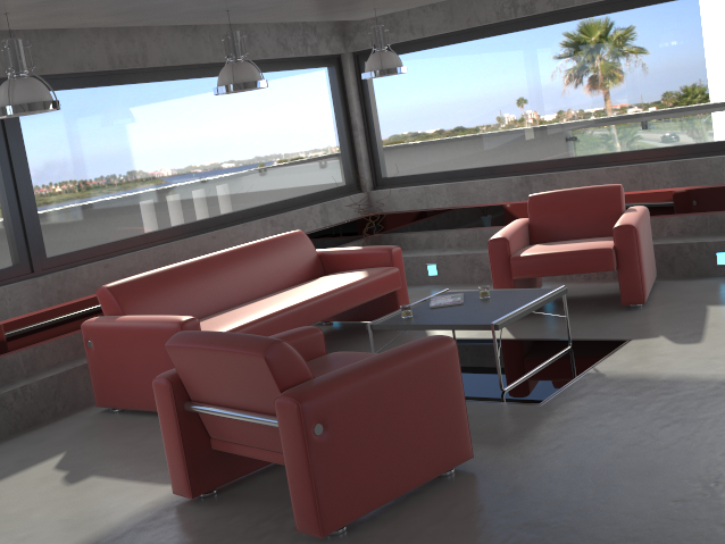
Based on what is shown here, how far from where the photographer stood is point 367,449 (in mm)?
4467

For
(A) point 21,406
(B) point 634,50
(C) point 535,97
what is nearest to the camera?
(A) point 21,406

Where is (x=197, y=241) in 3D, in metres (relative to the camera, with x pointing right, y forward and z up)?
(-1.45, 8.82, 0.27)

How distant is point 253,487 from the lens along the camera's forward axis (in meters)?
5.17

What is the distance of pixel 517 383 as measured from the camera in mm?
6291

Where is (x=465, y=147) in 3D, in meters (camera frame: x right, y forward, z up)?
(1.05, 10.27, 1.28)

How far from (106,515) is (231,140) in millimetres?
4962

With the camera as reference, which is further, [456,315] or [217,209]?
[217,209]

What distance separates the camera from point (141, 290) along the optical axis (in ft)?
23.8

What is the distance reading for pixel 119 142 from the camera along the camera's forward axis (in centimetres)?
836

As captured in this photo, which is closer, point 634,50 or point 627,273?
point 627,273

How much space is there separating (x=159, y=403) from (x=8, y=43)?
2200mm

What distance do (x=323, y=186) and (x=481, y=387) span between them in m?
4.63

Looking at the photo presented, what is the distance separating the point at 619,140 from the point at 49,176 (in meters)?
5.06

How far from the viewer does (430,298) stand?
722 cm

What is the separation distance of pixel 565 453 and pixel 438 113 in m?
5.96

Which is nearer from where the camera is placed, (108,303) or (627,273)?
(108,303)

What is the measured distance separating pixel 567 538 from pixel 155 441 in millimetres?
3051

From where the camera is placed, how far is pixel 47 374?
7.28 metres

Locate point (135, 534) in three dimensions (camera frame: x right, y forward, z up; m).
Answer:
(-1.07, 4.79, -1.24)

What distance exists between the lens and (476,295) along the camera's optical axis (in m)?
7.05

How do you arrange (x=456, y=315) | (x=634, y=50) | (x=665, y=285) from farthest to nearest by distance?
(x=634, y=50) → (x=665, y=285) → (x=456, y=315)

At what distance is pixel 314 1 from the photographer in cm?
724
